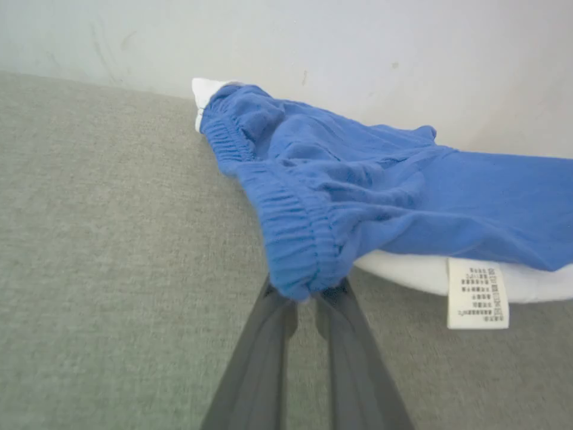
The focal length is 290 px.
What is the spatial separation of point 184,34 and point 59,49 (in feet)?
0.51

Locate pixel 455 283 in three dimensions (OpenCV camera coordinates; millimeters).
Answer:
(63, 26, 104)

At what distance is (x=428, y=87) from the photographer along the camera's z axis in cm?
43.9

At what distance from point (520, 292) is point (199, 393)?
0.13m

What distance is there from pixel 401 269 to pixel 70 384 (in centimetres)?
13.0

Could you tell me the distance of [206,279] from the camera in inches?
5.98

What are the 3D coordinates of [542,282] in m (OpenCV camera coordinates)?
(0.104, 0.028, 0.107)

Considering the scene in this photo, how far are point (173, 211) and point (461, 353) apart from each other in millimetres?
181

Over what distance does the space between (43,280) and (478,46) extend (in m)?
0.54

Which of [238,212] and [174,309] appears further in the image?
[238,212]

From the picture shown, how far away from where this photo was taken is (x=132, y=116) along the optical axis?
0.812 feet

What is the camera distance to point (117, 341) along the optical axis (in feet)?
0.41

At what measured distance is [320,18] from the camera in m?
0.36

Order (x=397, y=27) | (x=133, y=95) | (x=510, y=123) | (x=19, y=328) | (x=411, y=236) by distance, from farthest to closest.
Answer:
(x=510, y=123)
(x=397, y=27)
(x=133, y=95)
(x=19, y=328)
(x=411, y=236)

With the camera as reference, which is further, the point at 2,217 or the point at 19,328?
the point at 2,217

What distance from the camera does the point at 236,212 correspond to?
0.613 feet

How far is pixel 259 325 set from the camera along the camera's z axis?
0.226 feet

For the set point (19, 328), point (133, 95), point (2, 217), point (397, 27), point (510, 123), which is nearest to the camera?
point (19, 328)

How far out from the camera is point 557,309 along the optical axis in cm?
18.5

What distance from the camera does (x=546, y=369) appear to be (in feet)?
0.50

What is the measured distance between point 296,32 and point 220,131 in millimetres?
285

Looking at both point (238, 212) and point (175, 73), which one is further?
point (175, 73)

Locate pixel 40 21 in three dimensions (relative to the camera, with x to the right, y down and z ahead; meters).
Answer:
(-0.291, -0.228, 0.348)
